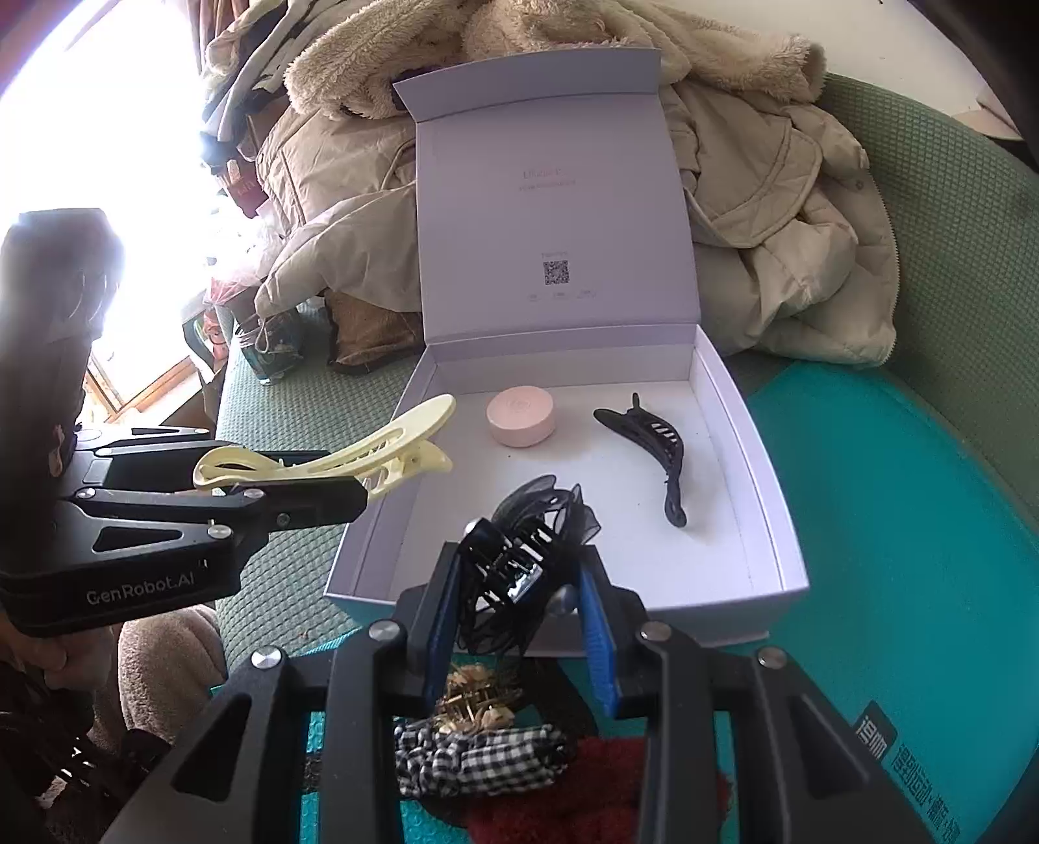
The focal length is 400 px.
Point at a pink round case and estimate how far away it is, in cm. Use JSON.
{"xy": [521, 416], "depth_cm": 28.8}
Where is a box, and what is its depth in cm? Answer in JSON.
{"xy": [773, 520], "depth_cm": 17.0}
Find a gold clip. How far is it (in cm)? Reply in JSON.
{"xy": [478, 705], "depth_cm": 15.7}
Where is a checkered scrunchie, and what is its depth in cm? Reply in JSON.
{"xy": [481, 757], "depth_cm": 11.7}
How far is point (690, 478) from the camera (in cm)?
25.0
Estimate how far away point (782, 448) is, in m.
0.254
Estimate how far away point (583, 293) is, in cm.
29.2
